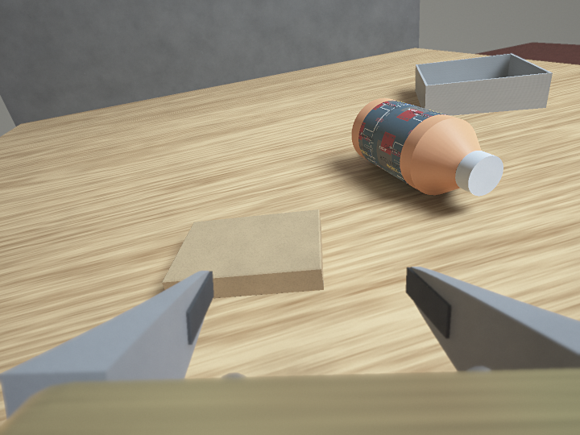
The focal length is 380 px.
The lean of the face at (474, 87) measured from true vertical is 0 degrees.
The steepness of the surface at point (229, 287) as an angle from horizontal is 90 degrees.
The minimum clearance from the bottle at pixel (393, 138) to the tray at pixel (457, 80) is 12.6 cm.
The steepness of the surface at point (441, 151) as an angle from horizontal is 56 degrees.
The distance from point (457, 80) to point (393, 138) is 39.3 cm.
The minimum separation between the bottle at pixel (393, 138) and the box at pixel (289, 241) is 7.9 cm.
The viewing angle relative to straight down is 61 degrees.
